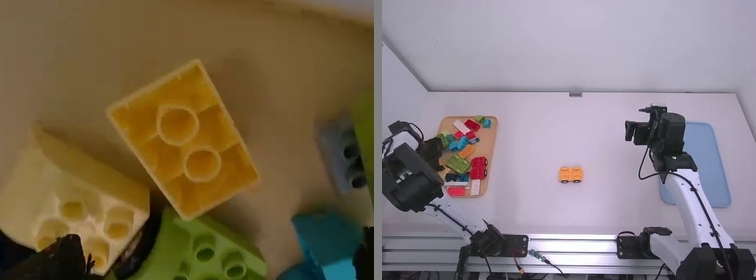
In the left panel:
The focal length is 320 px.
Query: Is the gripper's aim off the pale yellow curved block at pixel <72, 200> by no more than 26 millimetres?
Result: nope
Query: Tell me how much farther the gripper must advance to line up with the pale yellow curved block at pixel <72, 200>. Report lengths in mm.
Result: 19 millimetres
